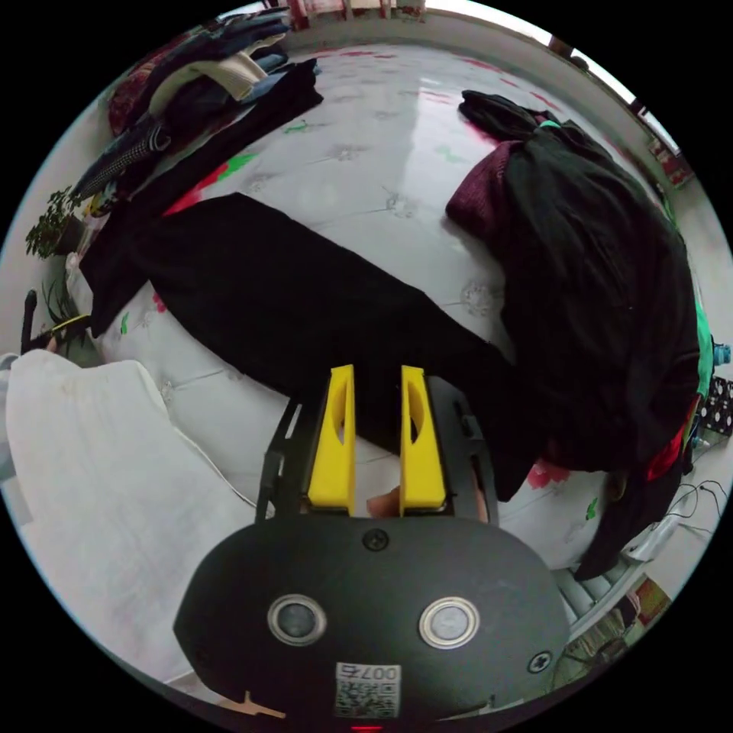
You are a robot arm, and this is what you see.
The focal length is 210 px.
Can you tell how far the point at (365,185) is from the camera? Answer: about 20.3 centimeters
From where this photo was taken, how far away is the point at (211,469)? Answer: about 21.1 centimeters
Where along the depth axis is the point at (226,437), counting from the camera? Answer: about 21.2 centimeters
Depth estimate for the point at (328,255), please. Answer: about 20.0 centimeters
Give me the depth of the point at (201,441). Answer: about 21.6 centimeters
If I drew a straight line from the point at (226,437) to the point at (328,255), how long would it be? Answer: about 23.4 centimeters
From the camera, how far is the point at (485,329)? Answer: about 20.2 centimeters
